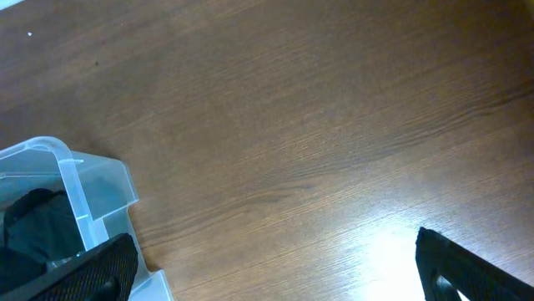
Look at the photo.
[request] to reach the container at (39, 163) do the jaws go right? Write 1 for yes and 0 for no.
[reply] 0
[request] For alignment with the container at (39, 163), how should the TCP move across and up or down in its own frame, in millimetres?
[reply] Left: 244 millimetres; down: 63 millimetres.
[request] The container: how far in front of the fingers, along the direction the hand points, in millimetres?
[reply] 183 millimetres.
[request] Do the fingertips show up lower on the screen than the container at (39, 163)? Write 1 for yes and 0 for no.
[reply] 1.
